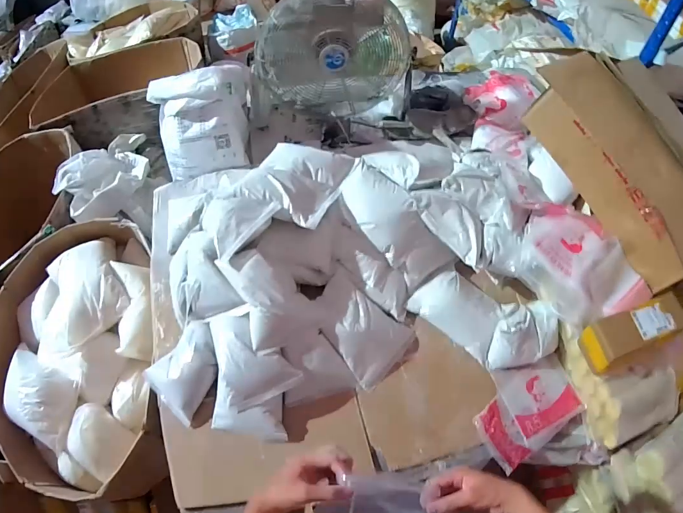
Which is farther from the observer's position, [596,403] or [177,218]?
[177,218]

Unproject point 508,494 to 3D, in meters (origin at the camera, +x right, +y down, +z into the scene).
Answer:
(0.205, 0.300, 0.399)

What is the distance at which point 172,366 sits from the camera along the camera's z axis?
0.800 metres

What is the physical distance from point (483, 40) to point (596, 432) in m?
1.924

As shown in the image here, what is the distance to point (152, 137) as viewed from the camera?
5.149ft

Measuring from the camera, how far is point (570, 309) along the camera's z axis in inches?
30.74

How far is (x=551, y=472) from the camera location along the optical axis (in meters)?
1.087

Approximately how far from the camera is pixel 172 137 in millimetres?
1075

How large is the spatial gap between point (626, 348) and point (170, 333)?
1.048 meters

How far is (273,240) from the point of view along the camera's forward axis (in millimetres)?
857

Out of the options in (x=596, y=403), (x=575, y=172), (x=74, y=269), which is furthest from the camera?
(x=74, y=269)

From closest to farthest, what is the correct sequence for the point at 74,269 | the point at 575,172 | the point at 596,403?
the point at 596,403, the point at 575,172, the point at 74,269

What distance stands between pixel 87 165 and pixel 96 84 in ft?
2.560

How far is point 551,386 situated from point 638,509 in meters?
0.455

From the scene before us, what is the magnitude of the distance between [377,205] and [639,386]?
76.1cm

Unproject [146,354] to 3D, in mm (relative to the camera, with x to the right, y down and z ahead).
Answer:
(-562, 263, 1002)

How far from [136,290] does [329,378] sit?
24.98 inches

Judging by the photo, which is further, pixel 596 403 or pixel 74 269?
pixel 74 269

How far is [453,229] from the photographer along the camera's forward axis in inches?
35.00

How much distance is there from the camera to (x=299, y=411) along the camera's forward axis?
2.590 feet

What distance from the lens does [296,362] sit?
79.7cm

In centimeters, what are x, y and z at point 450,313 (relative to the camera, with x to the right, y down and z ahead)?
(25.2, 13.0, 88.8)
